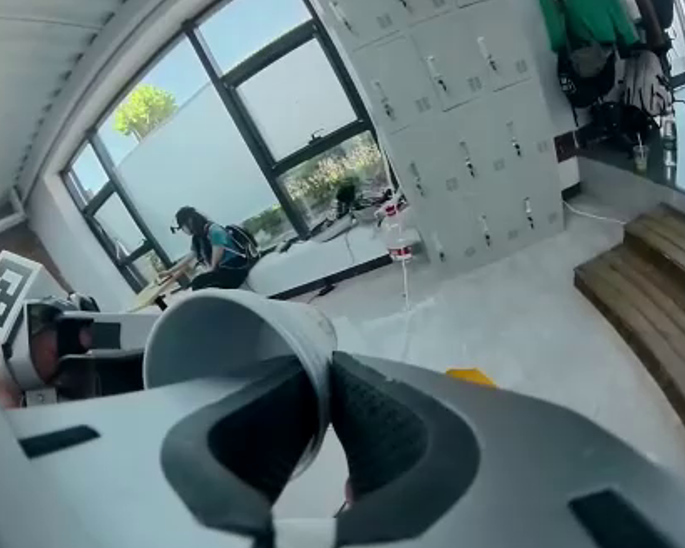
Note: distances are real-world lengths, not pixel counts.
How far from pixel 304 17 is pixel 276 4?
271 mm

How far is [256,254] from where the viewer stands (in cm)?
229.5

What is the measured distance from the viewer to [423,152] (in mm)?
1188

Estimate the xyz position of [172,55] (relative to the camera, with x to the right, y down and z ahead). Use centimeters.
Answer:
(-148.6, -186.6, 141.5)

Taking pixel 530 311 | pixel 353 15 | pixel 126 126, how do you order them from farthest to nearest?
pixel 126 126 > pixel 530 311 > pixel 353 15

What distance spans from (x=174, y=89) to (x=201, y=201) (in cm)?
109.5

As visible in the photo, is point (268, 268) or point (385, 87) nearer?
point (385, 87)

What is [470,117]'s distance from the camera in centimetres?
106.5

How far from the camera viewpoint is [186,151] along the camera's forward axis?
6.231ft

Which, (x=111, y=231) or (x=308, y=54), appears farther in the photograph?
(x=111, y=231)

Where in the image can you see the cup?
(231, 331)

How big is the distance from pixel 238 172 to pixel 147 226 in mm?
1409

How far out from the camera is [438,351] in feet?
4.046

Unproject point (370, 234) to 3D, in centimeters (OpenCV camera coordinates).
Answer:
(21.6, -30.2, 193.0)

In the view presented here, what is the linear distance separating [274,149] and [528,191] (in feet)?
6.212

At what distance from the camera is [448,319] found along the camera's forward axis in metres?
1.354

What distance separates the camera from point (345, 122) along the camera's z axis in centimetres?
175.8

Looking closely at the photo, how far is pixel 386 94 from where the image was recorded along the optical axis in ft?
3.408
